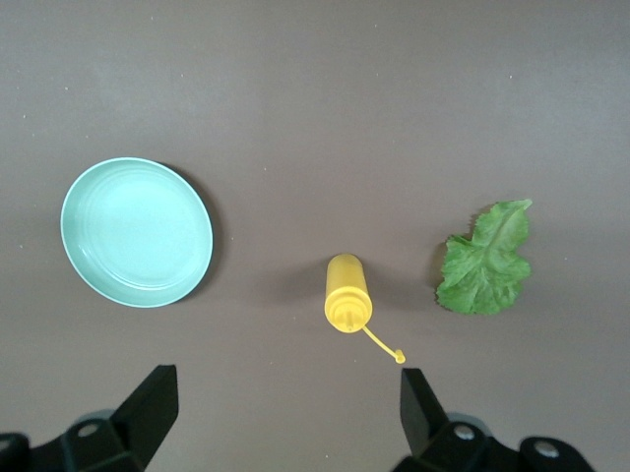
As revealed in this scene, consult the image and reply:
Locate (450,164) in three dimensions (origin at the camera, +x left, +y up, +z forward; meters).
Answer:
(-0.166, 0.092, 0.476)

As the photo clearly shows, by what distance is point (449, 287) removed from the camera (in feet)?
1.657

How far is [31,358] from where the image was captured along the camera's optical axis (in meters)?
0.565

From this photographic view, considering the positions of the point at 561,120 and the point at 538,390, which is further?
the point at 538,390

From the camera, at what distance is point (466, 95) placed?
45.6 cm

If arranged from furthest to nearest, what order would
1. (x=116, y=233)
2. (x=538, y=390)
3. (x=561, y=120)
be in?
1. (x=538, y=390)
2. (x=116, y=233)
3. (x=561, y=120)

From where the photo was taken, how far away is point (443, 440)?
10.1 centimetres

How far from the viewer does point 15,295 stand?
54.2cm

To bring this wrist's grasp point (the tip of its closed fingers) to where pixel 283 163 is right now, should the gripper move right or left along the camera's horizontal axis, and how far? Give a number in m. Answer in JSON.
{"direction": "left", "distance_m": 0.032}

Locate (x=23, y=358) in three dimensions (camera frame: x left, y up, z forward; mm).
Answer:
(441, -181, 565)

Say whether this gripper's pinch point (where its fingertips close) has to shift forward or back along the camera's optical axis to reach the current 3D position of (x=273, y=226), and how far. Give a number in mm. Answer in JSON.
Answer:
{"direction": "forward", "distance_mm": 340}

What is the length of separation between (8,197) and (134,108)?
0.714ft

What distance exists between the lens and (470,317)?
1.718ft

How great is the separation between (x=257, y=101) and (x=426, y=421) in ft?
1.415

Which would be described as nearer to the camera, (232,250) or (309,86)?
(309,86)

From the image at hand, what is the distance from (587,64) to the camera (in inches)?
17.42

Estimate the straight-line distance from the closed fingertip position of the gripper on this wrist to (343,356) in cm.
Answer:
39.9

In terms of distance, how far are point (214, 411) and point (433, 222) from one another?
42.6 centimetres

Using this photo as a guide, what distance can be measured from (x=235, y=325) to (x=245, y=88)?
0.318 metres

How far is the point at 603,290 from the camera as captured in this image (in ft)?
1.662

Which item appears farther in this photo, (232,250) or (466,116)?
(232,250)

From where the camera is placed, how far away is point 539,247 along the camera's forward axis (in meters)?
0.497

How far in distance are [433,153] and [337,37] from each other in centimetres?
18.1

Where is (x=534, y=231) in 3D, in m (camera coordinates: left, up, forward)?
(-0.282, 0.008, 0.492)

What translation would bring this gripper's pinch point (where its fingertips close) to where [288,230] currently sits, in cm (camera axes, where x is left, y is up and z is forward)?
(2.7, 6.9, 34.0)

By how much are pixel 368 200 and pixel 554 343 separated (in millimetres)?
333

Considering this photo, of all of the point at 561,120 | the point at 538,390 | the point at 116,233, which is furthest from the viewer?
the point at 538,390
